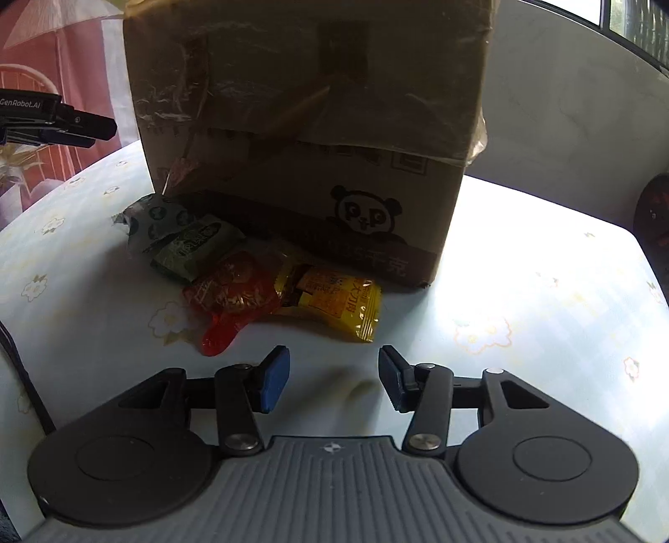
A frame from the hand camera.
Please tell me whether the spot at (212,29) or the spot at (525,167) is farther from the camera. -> the spot at (525,167)
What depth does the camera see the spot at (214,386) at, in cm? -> approximately 8.1 cm
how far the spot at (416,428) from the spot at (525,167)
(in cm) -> approximately 156.2 cm
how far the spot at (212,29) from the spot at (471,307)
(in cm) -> approximately 25.8 cm
